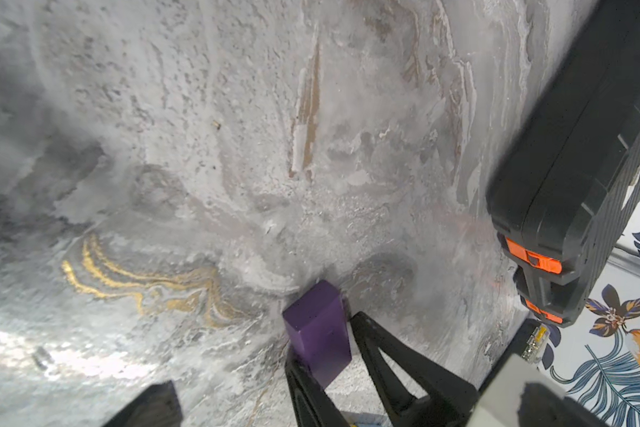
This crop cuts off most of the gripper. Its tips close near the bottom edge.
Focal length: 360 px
Query: lateral offset of the purple block at (317, 329) from the gripper fingers?
Result: left 1.6 cm
Query: How deep is the purple block at (317, 329) relative to the fingertips, in the gripper's pointing direction?
Result: roughly 7.5 cm
